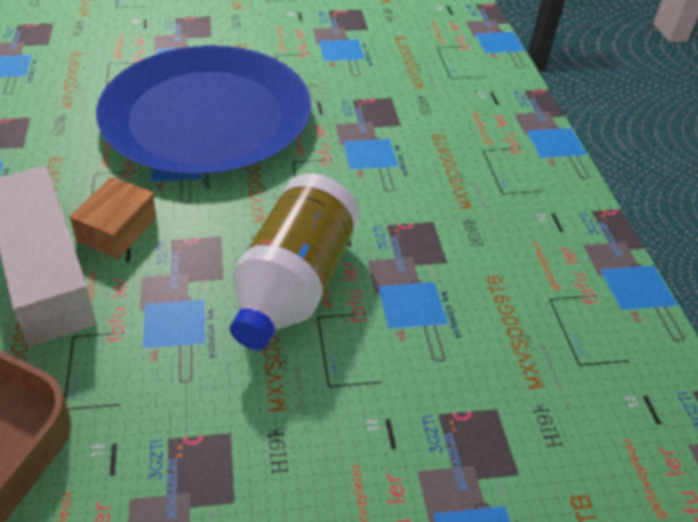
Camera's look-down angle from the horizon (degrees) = 48
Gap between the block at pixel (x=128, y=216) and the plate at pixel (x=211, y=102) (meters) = 0.035
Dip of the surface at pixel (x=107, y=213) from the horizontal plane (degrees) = 0
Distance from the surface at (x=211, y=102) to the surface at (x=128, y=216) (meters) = 0.201
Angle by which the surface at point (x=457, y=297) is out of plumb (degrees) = 90
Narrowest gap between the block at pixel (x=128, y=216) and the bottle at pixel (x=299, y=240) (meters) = 0.106
